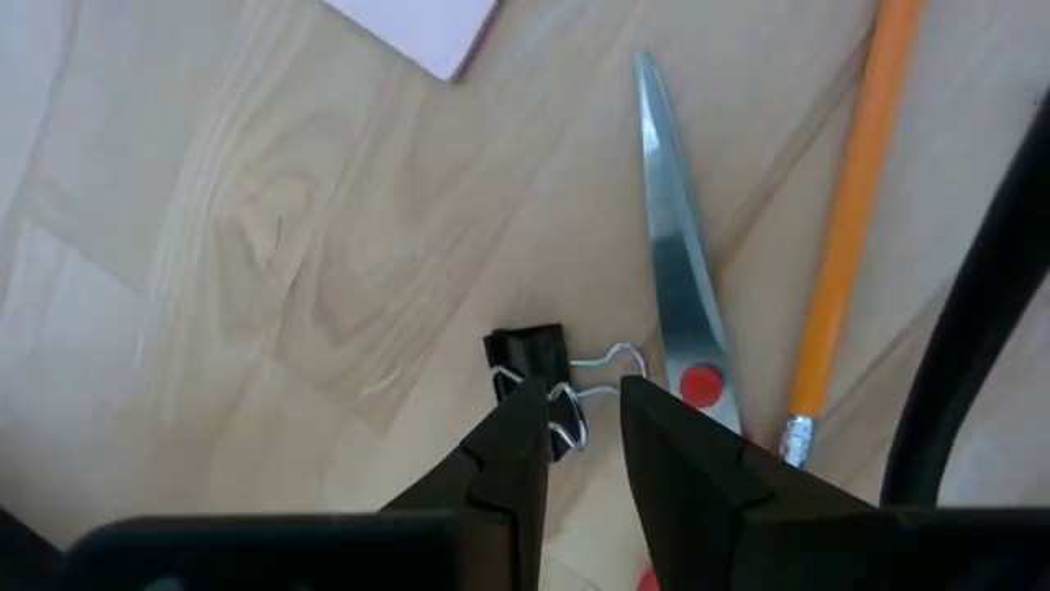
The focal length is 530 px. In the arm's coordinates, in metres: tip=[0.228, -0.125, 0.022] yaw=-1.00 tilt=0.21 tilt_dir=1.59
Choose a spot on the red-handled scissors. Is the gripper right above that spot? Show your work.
Red-handled scissors: at (681, 296)
Spot straight below the gripper: (590, 341)
Gap right in the image ≈ 0.022 m
Gap up in the image ≈ 0.014 m
Image right, in the arm's axes = (cos(yaw), sin(yaw)) = (cos(-1.00), sin(-1.00)) = (0.540, -0.841)
Image up, in the arm's axes = (-sin(yaw), cos(yaw)) = (0.841, 0.540)
Move = gap right × image right + gap up × image up = 0.022 × (0.540, -0.841) + 0.014 × (0.841, 0.540) = (0.024, -0.011) m
Target = tip + move = (0.228, -0.125) + (0.024, -0.011) = (0.252, -0.136) m
Length of the move = √(0.024² + (-0.011)²) = 0.026 m
Lined up (within 0.02 m)? 0.026 ≥ 0.02, so no
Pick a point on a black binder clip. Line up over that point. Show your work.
Black binder clip: at (529, 355)
Spot straight below the gripper: (590, 341)
Gap right in the image ≈ -0.017 m
Gap up in the image ≈ -0.004 m
Image right, in the arm's axes = (cos(yaw), sin(yaw)) = (cos(-1.00), sin(-1.00)) = (0.540, -0.841)
Image up, in the arm's axes = (-sin(yaw), cos(yaw)) = (0.841, 0.540)
Move = gap right × image right + gap up × image up = -0.017 × (0.540, -0.841) + (-0.004) × (0.841, 0.540) = (-0.013, 0.012) m
Target = tip + move = (0.228, -0.125) + (-0.013, 0.012) = (0.215, -0.113) m
Length of the move = √((-0.013)² + 0.012²) = 0.018 m
Lined up to begin with (within 0.02 m)? 0.018 < 0.02, so yes
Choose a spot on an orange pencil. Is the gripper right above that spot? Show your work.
Orange pencil: at (845, 214)
Spot straight below the gripper: (590, 341)
Gap right in the image ≈ 0.058 m
Gap up in the image ≈ 0.034 m
Image right, in the arm's axes = (cos(yaw), sin(yaw)) = (cos(-1.00), sin(-1.00)) = (0.540, -0.841)
Image up, in the arm's axes = (-sin(yaw), cos(yaw)) = (0.841, 0.540)
Move = gap right × image right + gap up × image up = 0.058 × (0.540, -0.841) + 0.034 × (0.841, 0.540) = (0.060, -0.030) m
Target = tip + move = (0.228, -0.125) + (0.060, -0.030) = (0.288, -0.155) m
Length of the move = √(0.060² + (-0.030)²) = 0.067 m
Lined up (within 0.02 m)? 0.067 ≥ 0.02, so no
